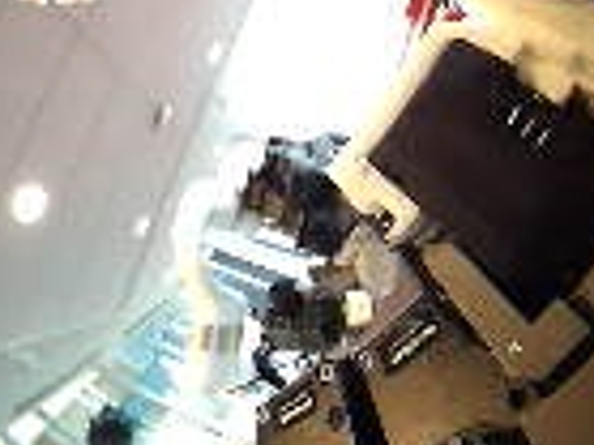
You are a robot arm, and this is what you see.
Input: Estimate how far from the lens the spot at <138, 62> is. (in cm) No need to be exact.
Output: Roughly 208 cm from the viewpoint.
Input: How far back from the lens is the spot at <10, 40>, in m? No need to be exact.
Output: Around 1.01 m.
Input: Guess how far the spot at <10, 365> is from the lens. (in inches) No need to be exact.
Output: Approximately 64 in.
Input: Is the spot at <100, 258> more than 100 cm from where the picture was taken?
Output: Yes
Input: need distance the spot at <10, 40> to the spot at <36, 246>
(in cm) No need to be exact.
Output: The distance is about 126 cm.
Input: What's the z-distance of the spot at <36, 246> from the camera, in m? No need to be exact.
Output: The spot at <36, 246> sits about 1.65 m away.
